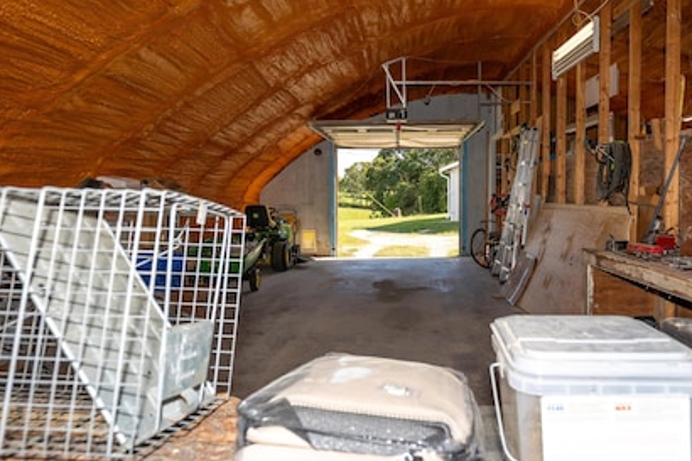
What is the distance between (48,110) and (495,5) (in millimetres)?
4806

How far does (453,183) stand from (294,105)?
15.4m

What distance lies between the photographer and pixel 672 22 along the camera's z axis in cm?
294

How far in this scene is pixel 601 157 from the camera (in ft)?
12.9

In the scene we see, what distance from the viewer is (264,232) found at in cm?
848

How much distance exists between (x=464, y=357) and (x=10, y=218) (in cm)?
345

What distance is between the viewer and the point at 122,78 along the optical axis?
383cm

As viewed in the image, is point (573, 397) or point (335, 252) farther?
point (335, 252)

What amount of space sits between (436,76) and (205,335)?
825 centimetres

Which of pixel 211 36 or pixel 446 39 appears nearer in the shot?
pixel 211 36

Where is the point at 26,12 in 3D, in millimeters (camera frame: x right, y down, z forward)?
(-1925, -1359, 2803)

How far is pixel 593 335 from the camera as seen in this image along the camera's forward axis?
0.88 metres

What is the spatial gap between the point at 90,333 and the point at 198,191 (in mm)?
6702

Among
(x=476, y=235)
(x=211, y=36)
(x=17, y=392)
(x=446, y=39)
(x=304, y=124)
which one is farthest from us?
(x=476, y=235)

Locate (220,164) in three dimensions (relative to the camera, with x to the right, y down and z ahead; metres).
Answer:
(-2.06, -1.17, 7.49)

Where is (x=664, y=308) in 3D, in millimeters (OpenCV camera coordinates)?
(2541, 621, 3035)

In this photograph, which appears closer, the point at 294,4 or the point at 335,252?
the point at 294,4

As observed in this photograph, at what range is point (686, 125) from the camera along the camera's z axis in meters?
8.43

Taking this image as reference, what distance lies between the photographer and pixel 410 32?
555 cm

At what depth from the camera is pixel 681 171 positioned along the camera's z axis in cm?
301

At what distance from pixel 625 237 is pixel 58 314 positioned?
13.7 ft

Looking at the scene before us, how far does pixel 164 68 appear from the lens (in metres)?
4.03

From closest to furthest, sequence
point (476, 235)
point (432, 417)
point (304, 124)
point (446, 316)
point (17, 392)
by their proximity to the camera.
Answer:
1. point (432, 417)
2. point (17, 392)
3. point (446, 316)
4. point (304, 124)
5. point (476, 235)
